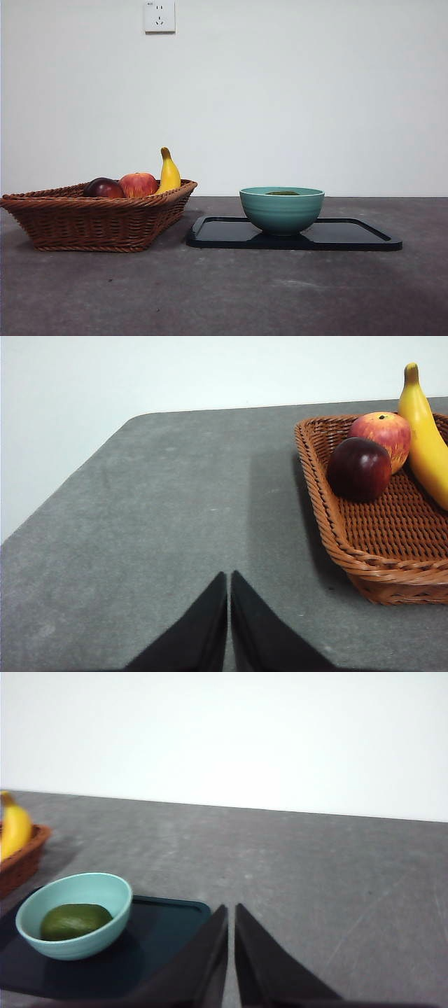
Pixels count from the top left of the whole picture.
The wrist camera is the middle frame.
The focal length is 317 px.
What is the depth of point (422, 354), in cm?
63.3
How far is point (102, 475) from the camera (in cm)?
47.2
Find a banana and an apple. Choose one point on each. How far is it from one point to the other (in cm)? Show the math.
Banana: at (423, 441), depth ≈ 35.9 cm
Apple: at (381, 434), depth ≈ 35.0 cm
Offset across the image ≈ 5.2 cm
Depth offset = 35.9 - 35.0 = 0.9 cm
Straight-line distance = sqrt(offset across the image^2 + depth offset^2) = sqrt(5.2^2 + 0.9^2) = 5.3 cm
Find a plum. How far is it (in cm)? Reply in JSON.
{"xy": [358, 470], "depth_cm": 31.7}
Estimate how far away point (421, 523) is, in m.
0.308
